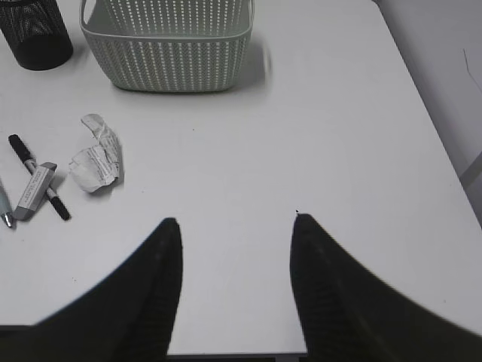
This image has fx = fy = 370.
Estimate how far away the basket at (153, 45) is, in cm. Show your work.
True size: about 18.3 cm
Opposite edges: (89, 46), (247, 46)
Size in pixels = 247 - 89 = 158 px
Depth = focal length * true size / size in pixels = 370 * 18.3 / 158 = 42.9 cm
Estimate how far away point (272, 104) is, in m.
0.478
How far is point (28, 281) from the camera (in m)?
0.330
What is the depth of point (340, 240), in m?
0.363
